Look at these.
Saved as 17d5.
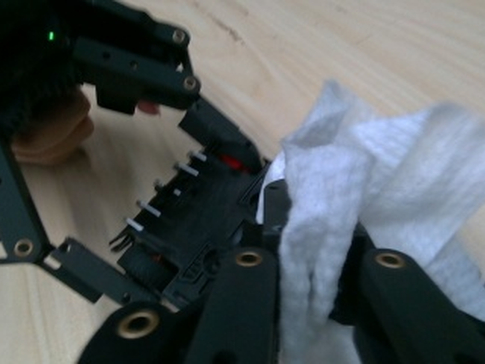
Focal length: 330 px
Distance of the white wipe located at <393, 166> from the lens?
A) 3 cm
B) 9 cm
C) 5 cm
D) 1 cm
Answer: B
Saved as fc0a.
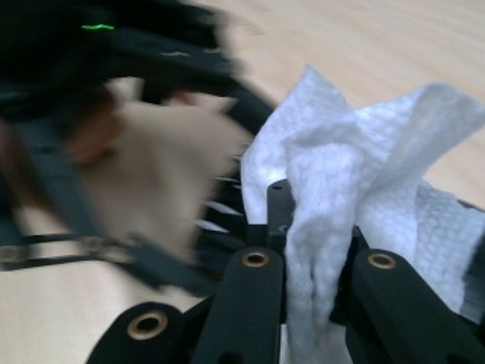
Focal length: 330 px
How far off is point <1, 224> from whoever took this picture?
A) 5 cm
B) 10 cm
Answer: B
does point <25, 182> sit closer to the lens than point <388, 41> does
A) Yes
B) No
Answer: A
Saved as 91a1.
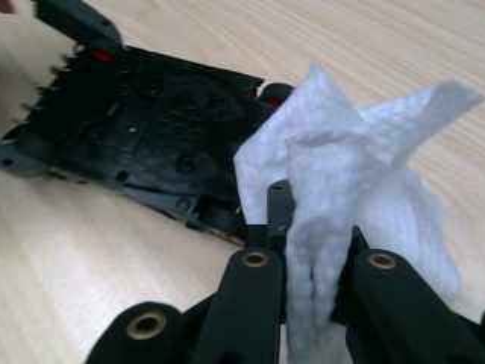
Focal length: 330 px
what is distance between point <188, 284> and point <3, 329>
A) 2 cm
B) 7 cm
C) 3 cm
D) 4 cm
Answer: B
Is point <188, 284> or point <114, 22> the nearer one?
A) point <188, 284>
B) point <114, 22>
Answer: A
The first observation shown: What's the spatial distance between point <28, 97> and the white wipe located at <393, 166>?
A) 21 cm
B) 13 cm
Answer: B
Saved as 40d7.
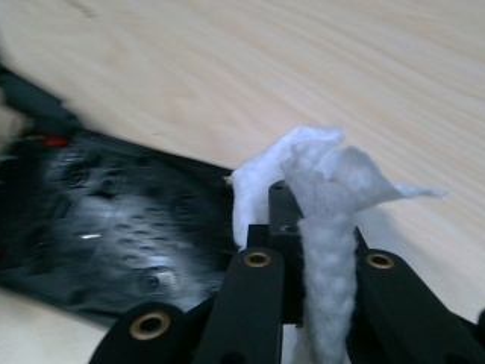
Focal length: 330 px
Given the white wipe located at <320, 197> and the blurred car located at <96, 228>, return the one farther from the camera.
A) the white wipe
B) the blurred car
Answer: B
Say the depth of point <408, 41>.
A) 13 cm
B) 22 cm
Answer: B
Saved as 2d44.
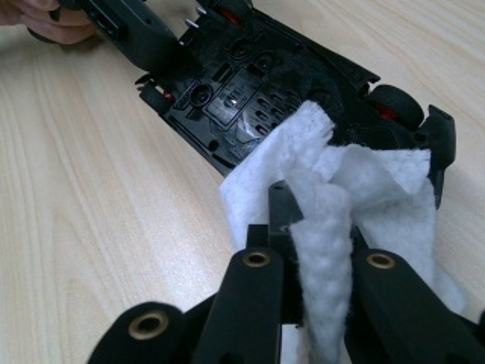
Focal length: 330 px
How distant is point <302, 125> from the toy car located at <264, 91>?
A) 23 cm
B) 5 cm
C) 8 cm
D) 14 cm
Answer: B
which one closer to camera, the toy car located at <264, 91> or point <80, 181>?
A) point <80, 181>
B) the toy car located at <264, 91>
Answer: B
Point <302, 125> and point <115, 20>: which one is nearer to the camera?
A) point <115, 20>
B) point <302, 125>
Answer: B
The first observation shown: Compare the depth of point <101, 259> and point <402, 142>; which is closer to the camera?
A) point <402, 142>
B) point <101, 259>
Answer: A
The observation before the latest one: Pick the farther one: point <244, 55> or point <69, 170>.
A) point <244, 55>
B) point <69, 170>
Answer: A
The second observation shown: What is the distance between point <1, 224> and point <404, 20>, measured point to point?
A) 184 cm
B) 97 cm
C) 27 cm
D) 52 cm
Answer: C
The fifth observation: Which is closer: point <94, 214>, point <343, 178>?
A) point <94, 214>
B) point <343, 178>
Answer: B
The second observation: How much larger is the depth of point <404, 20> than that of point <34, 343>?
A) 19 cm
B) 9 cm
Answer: B
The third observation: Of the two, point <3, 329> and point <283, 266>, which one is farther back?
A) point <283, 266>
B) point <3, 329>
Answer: B
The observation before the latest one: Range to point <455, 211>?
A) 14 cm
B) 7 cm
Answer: A
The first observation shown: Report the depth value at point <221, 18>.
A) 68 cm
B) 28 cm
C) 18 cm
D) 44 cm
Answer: B
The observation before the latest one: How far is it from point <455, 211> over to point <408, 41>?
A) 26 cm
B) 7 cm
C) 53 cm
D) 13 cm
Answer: D
